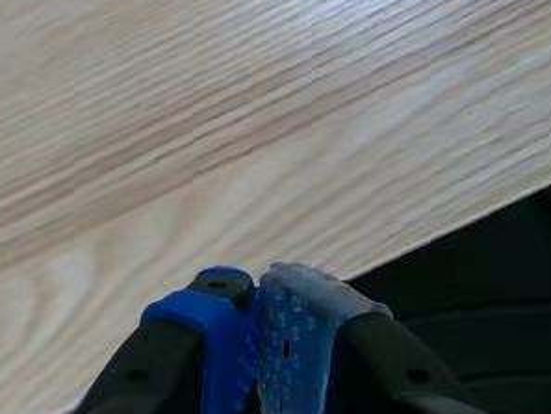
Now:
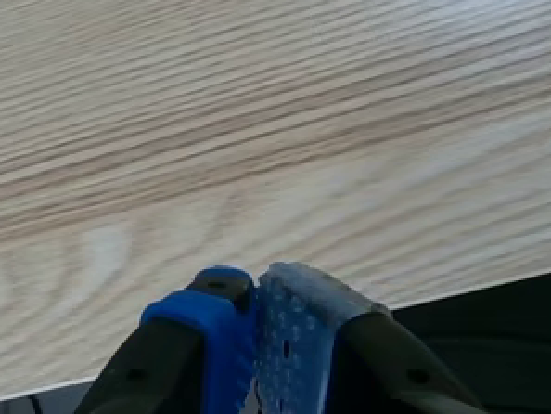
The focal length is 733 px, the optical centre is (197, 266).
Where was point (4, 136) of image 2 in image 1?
out of view
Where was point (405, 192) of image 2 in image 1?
[344, 163]
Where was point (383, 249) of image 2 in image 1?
[335, 220]
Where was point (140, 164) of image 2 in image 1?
[90, 185]
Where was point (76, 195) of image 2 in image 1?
[34, 227]
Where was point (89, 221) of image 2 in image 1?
[51, 249]
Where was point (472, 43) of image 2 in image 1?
[375, 20]
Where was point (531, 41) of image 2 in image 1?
[427, 9]
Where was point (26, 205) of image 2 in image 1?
out of view
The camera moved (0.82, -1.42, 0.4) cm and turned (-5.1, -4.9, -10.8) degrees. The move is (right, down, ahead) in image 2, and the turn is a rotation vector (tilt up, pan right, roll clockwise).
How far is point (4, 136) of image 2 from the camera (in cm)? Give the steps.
In image 1: out of view, so can't triangulate
Depth ~ 17.7 cm
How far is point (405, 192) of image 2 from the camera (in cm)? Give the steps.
In image 1: (344, 163)
Lens distortion: small
Corrected for the turn = (344, 163) rotated by (5.1, 4.9, 10.8) degrees = (437, 129)
Shift in y = 129 - 192 = -63 px
Pixels from centre = 129 - 266 = -137 px
Depth = (focal length * move down - pixels from centre * move ahead) / shift = (733 * (-1.42) - (-137) * 0.4) / (-63) = (-1040.86 - (-54.8)) / (-63) = -986.06 / (-63) = 15.7 cm
